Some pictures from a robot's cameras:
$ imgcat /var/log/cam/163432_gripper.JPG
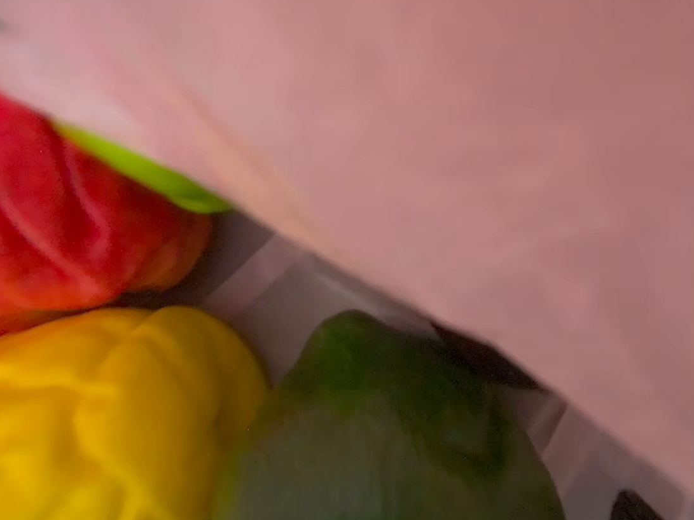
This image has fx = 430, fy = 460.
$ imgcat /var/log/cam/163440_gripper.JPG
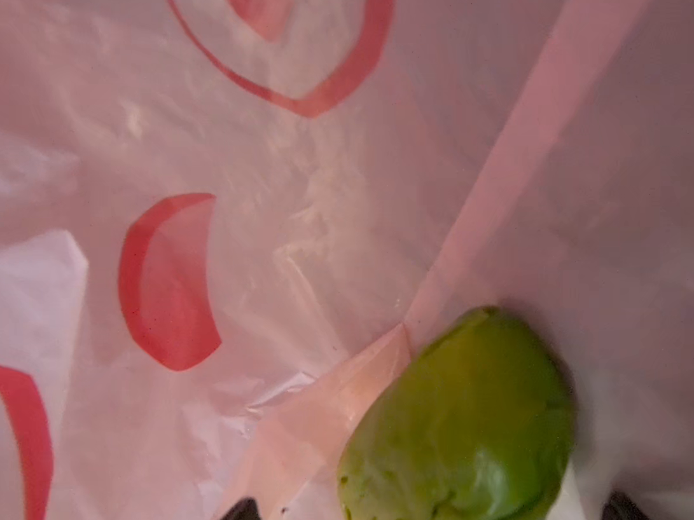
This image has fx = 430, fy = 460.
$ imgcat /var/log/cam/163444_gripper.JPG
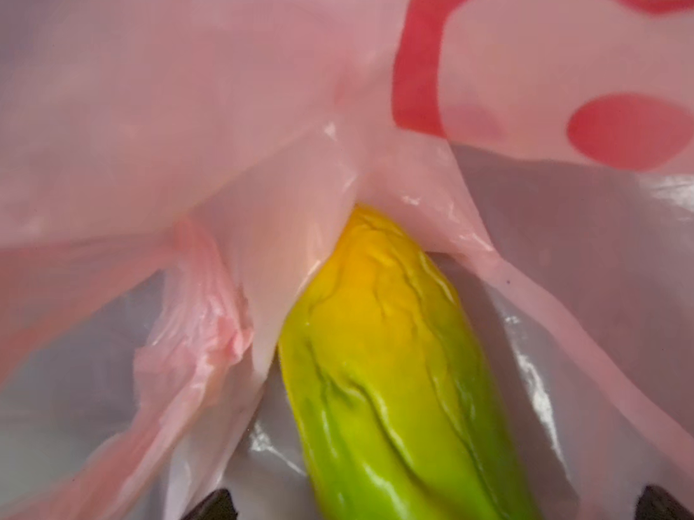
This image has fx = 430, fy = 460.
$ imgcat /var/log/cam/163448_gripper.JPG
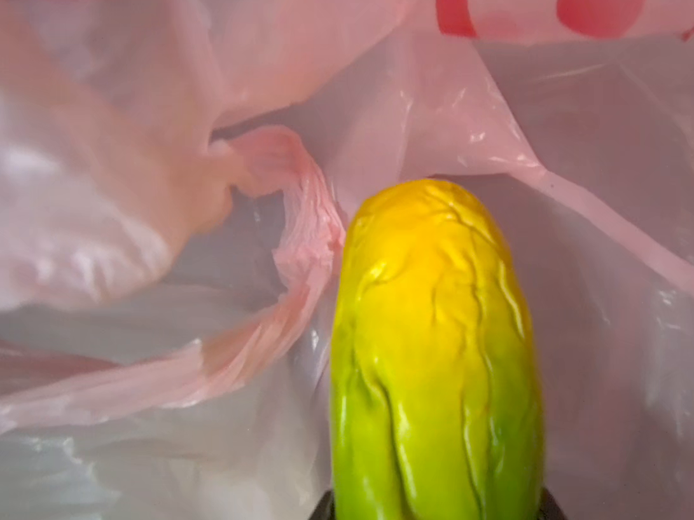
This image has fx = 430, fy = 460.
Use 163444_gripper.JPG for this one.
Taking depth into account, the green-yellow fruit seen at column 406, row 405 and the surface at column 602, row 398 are 72 mm apart.
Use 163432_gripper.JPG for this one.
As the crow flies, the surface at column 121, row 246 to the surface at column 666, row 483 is 135 mm.
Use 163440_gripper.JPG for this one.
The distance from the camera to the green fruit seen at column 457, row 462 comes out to 76 mm.
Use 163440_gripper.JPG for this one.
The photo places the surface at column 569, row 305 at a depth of 80 mm.
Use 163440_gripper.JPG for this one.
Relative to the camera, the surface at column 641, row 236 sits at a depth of 60 mm.
